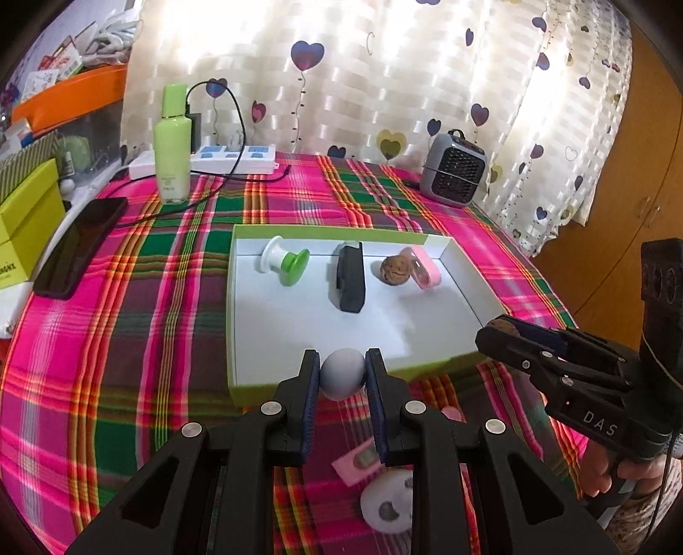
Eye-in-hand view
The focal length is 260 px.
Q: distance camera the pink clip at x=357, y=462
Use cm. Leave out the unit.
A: 12.3
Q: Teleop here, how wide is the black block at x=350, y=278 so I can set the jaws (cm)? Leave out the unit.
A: 2.4
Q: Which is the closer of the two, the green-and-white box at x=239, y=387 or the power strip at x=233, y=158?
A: green-and-white box
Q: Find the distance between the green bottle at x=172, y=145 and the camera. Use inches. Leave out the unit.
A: 8.6
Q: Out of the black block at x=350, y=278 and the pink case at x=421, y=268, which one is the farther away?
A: pink case
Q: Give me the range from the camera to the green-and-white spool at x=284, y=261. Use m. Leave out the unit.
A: 0.209
